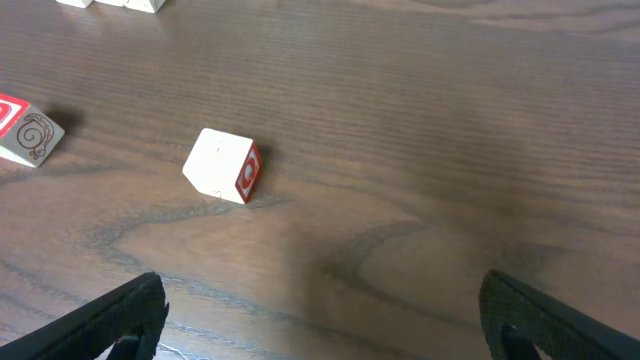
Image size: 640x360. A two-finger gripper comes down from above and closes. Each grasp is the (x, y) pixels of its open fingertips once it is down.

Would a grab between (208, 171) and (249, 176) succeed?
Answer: No

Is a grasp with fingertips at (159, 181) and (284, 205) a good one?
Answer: Yes

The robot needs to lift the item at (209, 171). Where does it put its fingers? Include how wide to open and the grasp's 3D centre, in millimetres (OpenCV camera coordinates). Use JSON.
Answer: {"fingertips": [[203, 235], [256, 123]], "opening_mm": 77, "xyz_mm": [-50, -2, 193]}

